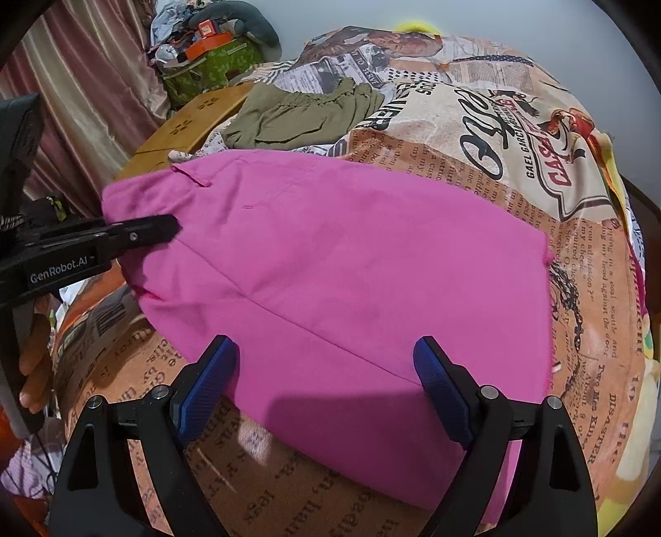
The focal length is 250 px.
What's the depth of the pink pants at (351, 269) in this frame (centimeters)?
Approx. 14 centimetres
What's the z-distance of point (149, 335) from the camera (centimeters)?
Approx. 13 centimetres
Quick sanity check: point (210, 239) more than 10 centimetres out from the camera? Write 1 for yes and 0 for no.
1
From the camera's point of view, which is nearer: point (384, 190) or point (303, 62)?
Point (384, 190)
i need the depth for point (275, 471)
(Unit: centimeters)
Approx. 8 centimetres
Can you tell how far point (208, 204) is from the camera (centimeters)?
Approx. 18 centimetres
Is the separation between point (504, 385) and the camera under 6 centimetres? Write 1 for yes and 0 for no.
0
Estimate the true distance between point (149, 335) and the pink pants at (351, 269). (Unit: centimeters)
Approx. 13 centimetres
